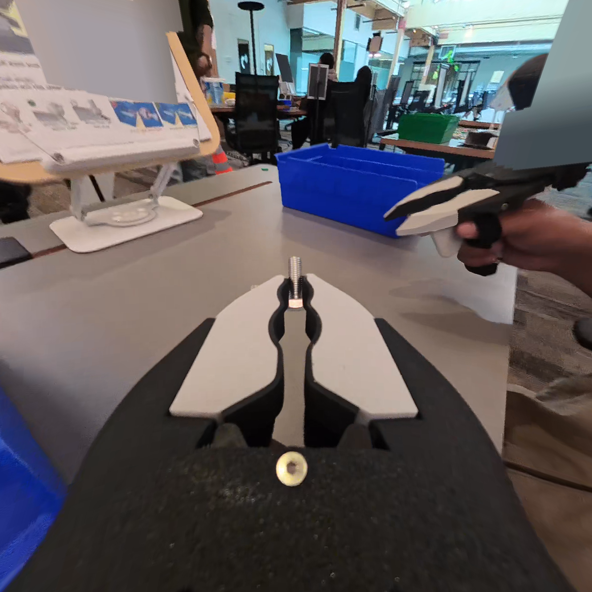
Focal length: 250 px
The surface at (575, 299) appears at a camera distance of 1.52 m.
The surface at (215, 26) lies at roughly 4.99 m from the camera.
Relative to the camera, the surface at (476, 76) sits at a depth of 4.71 m.
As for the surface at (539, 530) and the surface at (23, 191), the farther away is the surface at (23, 191).
